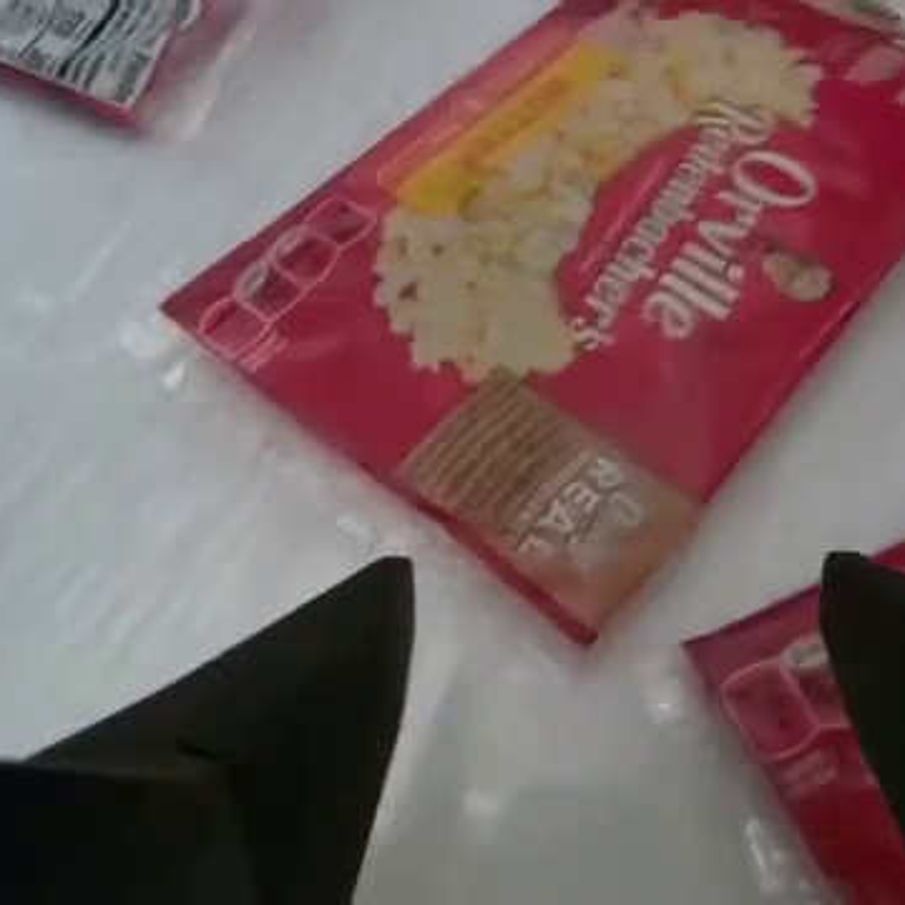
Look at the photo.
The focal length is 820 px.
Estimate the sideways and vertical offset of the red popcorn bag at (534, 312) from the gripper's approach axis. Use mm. Move the gripper 12mm to the left and 29mm up.
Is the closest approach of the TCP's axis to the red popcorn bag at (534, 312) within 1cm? No
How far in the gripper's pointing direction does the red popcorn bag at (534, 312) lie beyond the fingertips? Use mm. Estimated 57mm.
